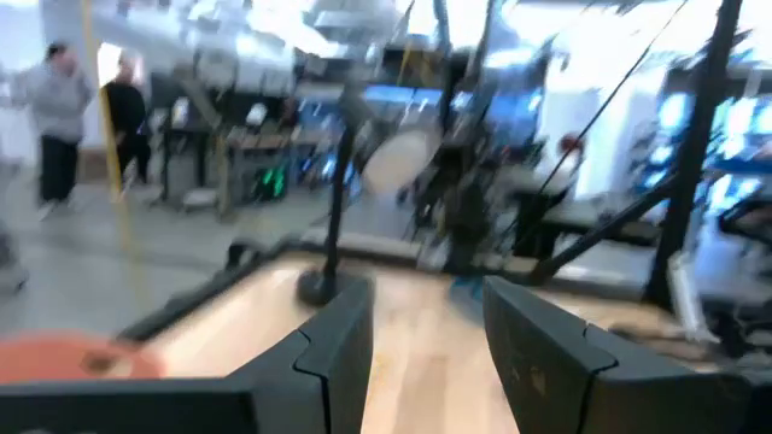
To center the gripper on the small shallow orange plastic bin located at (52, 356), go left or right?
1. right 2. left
2. left
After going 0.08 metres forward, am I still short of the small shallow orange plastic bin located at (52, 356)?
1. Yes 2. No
1. Yes
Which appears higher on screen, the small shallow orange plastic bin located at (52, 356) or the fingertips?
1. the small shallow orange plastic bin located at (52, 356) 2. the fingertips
2. the fingertips
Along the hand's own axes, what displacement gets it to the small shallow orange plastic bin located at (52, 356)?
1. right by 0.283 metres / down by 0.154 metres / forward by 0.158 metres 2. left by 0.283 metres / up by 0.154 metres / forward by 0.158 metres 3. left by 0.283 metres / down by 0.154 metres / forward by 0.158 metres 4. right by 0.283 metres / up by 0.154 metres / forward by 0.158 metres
3. left by 0.283 metres / down by 0.154 metres / forward by 0.158 metres
